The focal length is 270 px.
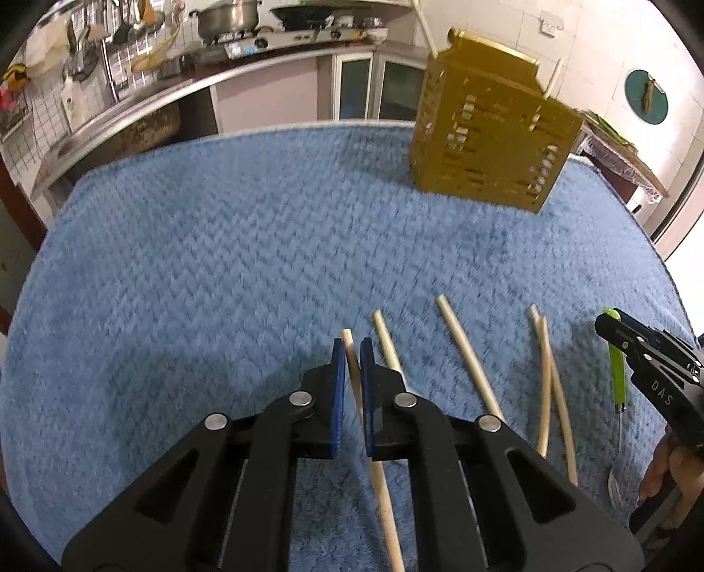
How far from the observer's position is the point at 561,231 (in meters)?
0.241

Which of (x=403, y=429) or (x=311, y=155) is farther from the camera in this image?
(x=311, y=155)

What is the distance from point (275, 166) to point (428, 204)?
6.35 inches

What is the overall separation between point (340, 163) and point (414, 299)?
173 millimetres

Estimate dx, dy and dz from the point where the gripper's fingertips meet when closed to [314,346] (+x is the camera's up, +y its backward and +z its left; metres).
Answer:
(-0.004, -0.028, 0.022)

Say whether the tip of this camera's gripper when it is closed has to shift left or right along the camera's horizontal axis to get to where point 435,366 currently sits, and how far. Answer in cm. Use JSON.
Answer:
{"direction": "right", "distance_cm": 5.1}

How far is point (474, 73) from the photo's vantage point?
5.80 inches

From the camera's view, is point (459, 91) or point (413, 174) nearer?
point (459, 91)

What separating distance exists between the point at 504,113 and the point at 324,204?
7.07 inches

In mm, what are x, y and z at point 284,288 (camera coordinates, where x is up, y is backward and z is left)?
(-5, -179, 45)

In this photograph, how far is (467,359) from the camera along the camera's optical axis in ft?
0.509

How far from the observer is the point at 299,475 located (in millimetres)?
114

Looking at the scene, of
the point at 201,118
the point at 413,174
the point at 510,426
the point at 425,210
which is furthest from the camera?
the point at 201,118

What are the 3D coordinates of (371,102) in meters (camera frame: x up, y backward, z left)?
(0.985, -1.267, -0.107)

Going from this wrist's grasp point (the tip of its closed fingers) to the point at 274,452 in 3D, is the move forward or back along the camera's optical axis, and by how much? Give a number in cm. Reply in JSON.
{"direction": "back", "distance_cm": 7.9}

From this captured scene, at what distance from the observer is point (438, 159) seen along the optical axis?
220mm

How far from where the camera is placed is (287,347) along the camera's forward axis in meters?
0.156

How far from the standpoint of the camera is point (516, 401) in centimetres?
14.0

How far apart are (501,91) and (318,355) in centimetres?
24.2

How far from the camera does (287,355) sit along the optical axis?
154 millimetres

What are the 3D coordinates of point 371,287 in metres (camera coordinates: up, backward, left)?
(-0.004, -0.184, -0.013)

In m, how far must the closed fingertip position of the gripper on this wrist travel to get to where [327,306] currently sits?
0.050

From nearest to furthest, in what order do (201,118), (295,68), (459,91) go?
(459,91), (201,118), (295,68)

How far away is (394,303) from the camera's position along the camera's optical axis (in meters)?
0.178

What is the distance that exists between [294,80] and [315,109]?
0.233 meters

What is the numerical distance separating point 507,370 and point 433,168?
0.597ft
